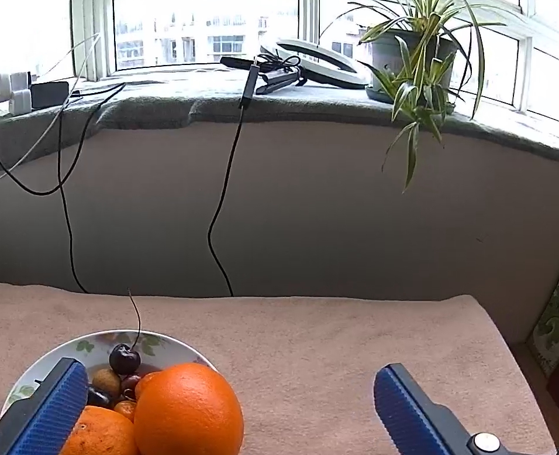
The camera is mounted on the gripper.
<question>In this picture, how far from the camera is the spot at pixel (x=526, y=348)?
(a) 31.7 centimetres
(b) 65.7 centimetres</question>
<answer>(b) 65.7 centimetres</answer>
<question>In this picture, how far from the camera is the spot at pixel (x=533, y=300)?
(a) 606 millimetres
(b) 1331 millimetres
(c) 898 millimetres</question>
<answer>(a) 606 millimetres</answer>
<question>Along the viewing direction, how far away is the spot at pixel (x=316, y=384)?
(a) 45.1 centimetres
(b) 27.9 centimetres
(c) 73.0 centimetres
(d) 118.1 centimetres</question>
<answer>(b) 27.9 centimetres</answer>
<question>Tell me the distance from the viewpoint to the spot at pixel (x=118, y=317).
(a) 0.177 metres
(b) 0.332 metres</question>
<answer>(b) 0.332 metres</answer>
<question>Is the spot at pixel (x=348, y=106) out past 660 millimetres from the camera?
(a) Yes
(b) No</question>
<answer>(b) No</answer>
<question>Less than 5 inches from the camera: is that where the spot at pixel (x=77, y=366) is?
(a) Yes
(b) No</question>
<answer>(a) Yes</answer>
